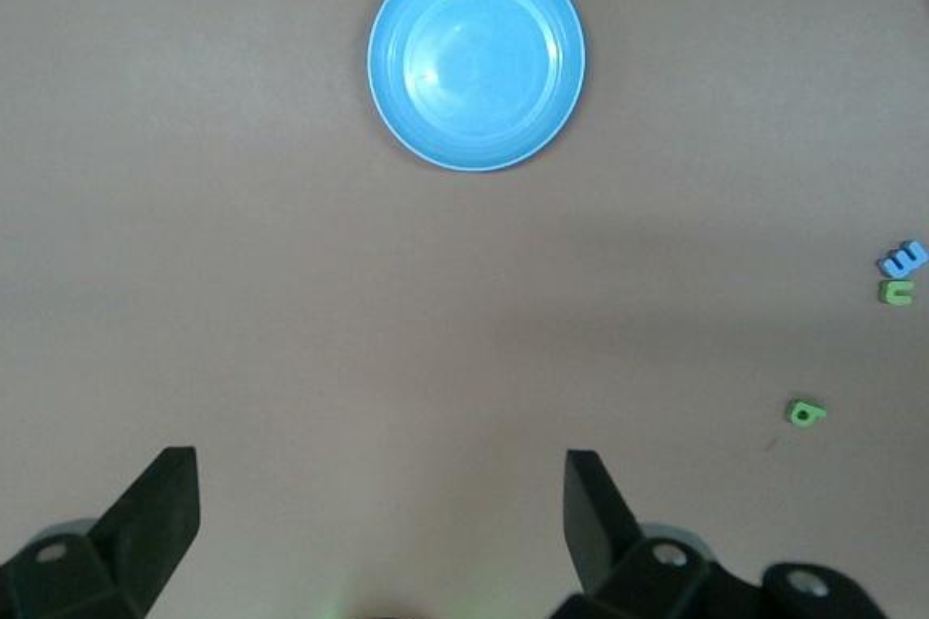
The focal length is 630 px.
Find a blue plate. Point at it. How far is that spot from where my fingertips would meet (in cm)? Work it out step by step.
Where the fingertips would meet: at (380, 485), depth: about 16.4 cm
Blue plate: at (476, 45), depth: about 59.0 cm
Forward = object depth - fingertip depth = 59.0 - 16.4 = 42.6 cm
Right of the fingertips: about 6.4 cm
Down from the fingertips: about -25.5 cm
Distance = sqrt(forward^2 + right^2 + down^2) = sqrt(42.6^2 + 6.4^2 + (-25.5)^2) = 50.1 cm
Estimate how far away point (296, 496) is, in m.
0.68
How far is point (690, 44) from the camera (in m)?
0.58
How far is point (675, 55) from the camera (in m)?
0.58
